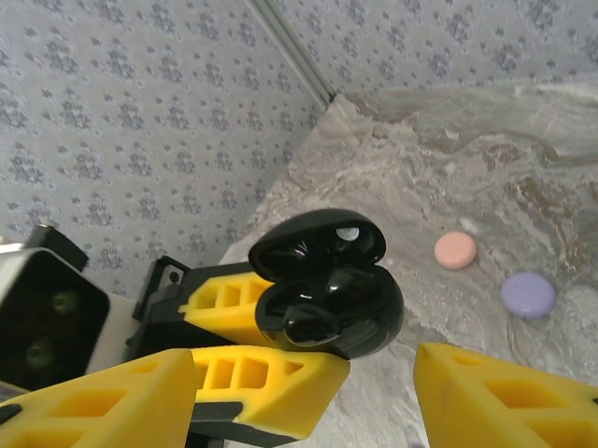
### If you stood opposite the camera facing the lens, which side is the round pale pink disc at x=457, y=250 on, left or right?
left

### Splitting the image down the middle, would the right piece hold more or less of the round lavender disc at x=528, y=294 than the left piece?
more

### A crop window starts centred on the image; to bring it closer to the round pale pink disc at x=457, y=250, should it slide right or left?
right

